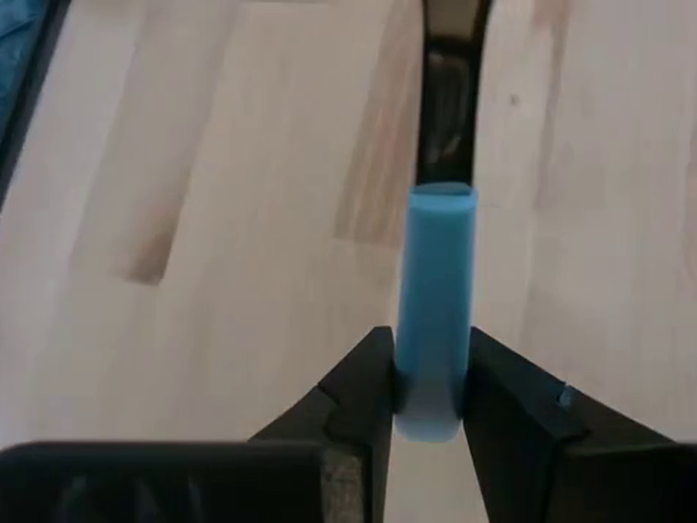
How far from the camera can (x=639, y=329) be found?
147mm

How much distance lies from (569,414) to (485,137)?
0.131 meters

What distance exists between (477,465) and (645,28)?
170mm

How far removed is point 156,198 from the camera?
20.3 cm

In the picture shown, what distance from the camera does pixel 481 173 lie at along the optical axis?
0.171 meters

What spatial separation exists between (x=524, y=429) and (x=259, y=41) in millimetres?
195

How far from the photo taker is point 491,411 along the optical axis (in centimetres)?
7.9

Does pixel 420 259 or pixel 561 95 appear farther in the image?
pixel 561 95

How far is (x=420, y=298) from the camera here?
7.6 cm

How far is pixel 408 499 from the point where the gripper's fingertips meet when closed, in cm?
7.6

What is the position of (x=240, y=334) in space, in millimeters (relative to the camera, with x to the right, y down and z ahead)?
(-41, 28, 181)

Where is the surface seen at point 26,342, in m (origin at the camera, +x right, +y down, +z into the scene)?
(-0.134, 0.034, 0.204)

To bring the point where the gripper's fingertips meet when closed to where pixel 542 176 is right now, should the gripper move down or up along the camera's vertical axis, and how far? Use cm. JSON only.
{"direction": "up", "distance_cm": 4.9}

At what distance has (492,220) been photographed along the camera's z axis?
0.166 m

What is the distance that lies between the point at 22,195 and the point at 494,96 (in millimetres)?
210

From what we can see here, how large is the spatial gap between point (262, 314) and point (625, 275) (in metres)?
0.129

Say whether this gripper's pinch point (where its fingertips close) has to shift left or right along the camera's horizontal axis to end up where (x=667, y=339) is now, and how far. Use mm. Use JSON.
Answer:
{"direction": "right", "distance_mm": 85}

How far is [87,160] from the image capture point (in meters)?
0.216

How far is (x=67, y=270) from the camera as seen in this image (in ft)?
0.678

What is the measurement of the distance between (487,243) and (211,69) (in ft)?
0.464

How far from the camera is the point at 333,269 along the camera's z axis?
0.177 m

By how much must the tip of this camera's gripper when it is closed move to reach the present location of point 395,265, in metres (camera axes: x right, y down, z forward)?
(0.000, -0.018, 0.063)

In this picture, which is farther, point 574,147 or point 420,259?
point 574,147

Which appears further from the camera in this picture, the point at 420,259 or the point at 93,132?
the point at 93,132

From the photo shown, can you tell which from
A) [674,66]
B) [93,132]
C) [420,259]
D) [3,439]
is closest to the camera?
[420,259]

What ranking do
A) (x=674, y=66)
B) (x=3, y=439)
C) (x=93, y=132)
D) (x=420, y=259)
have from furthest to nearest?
1. (x=93, y=132)
2. (x=3, y=439)
3. (x=674, y=66)
4. (x=420, y=259)

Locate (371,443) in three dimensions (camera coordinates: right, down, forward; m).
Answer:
(0.003, 0.023, 0.060)
